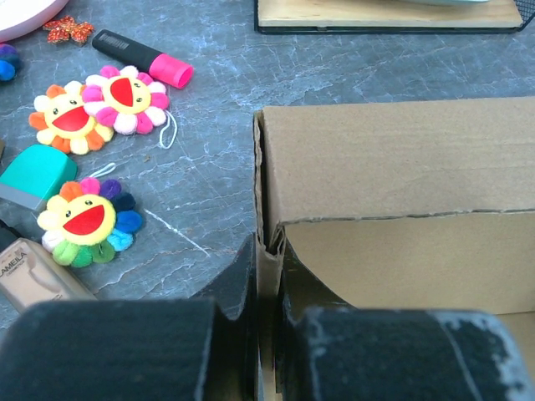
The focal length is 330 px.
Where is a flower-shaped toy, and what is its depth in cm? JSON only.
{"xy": [89, 221], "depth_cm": 24.4}
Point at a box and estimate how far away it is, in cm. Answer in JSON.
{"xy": [402, 200], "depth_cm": 8.6}
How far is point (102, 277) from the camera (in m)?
0.247
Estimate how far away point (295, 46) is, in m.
0.341
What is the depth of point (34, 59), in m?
0.320
